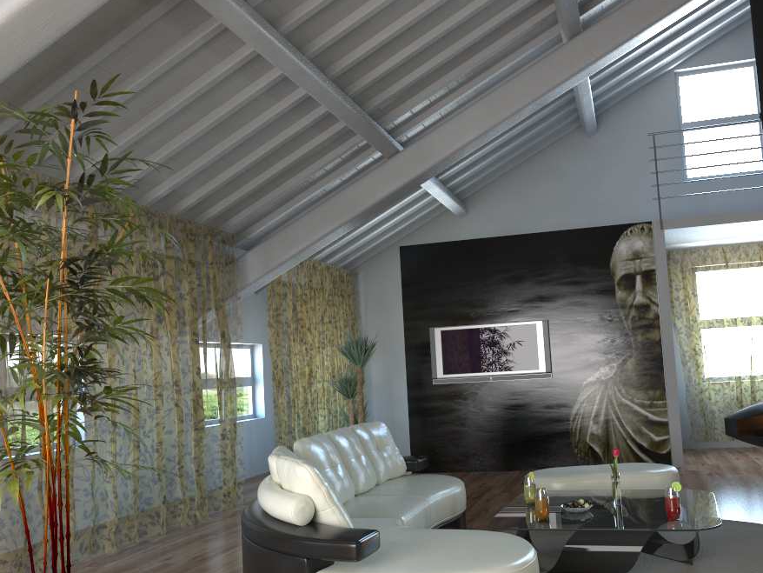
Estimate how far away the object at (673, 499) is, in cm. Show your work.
Edges: (673, 482), (672, 521)
True size ≈ 20.1 cm
Size in pixels = √((673 − 672)² + (521 − 482)²) = 39 px
Focal length ≈ 770 px
Distance from the camera = focal length × true size ÷ size in pixels = 770 × 20.1 ÷ 39 = 396.8 cm
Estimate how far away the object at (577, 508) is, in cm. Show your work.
Edges: (561, 508), (591, 507)
True size ≈ 17.5 cm
Size in pixels = √((591 − 561)² + (508 − 507)²) = 30 px
Distance from the camera = focal length × true size ÷ size in pixels = 770 × 17.5 ÷ 30 = 449.2 cm
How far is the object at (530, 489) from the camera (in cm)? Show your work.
Edges: (529, 471), (529, 504)
True size ≈ 19.8 cm
Size in pixels = 504 − 471 = 33 px
Distance from the camera = focal length × true size ÷ size in pixels = 770 × 19.8 ÷ 33 = 462.0 cm
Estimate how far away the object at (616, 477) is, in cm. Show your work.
Edges: (614, 448), (616, 506)
True size ≈ 33.8 cm
Size in pixels = √((616 − 614)² + (506 − 448)²) = 58 px
Distance from the camera = focal length × true size ÷ size in pixels = 770 × 33.8 ÷ 58 = 448.7 cm
